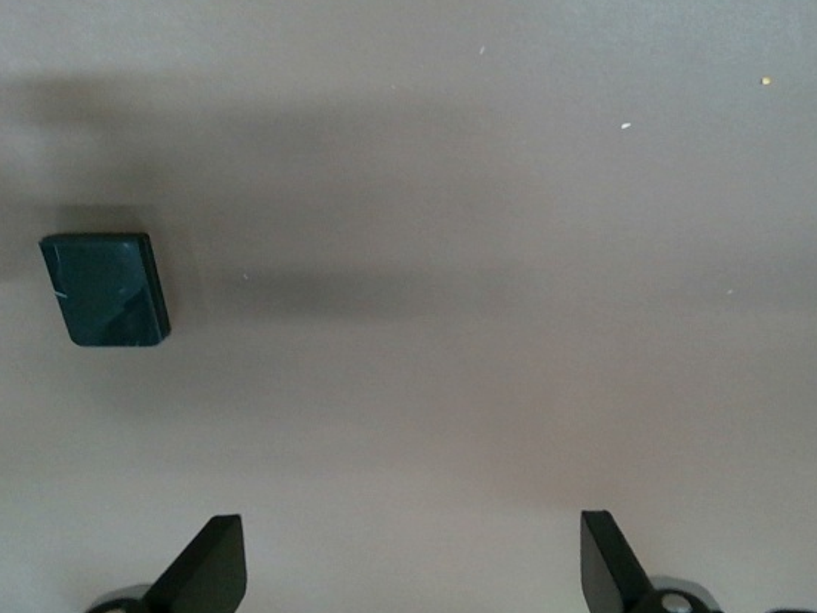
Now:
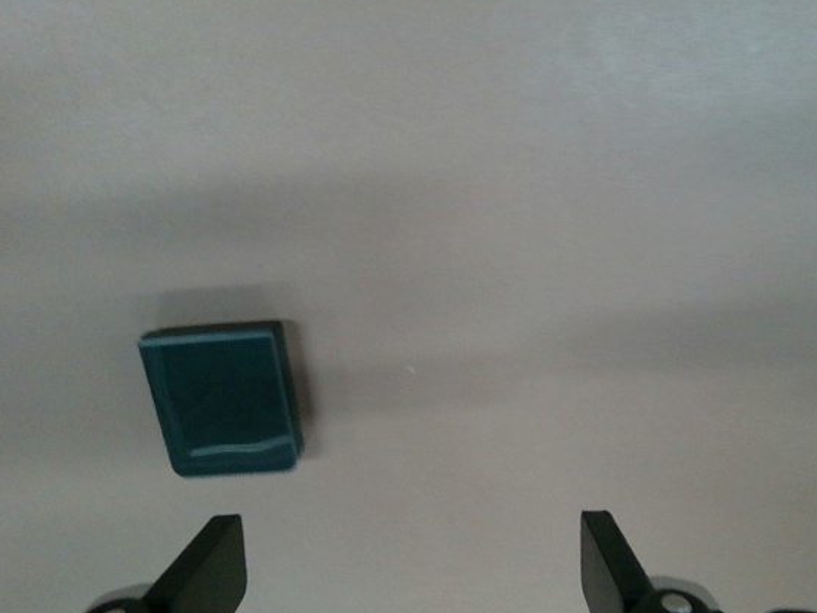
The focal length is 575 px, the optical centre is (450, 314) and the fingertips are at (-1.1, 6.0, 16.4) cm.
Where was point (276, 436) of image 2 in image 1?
[146, 323]
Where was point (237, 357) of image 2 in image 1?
[117, 260]
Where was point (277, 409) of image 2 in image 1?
[145, 300]
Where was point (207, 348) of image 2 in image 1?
[94, 250]
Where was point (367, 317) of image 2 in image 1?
[212, 234]
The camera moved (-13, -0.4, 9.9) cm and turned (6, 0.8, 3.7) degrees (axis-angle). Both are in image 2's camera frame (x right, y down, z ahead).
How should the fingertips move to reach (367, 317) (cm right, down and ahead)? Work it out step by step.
In image 1: (212, 234)
Lens distortion: small
Without the rotation = (212, 234) rotated by (-6, -0.8, -3.7) degrees = (202, 310)
Shift in x = 202 - 367 = -165 px
Pixels from centre = 202 - 450 = -248 px
Depth = (focal length * move right - pixels from centre * move ahead) / shift = (575 * (-13) - (-248) * 9.9) / (-165) = (-7475 - (-2455.2)) / (-165) = -5019.8 / (-165) = 30.4 cm
Right of the camera = (x - centre x) * depth / focal length = (367 - 450) * 30.4 / 575 = -4.4 cm
Down from the camera = (y - centre y) * depth / focal length = (317 - 314) * 30.4 / 575 = 0.2 cm
From the fingertips = (right, down, depth) - fingertips = (-4.4, 0.2, 30.4) - (-1.1, 6.0, 16.4) = (-3.3, -5.8, 14.0) cm
Between the fingers? no
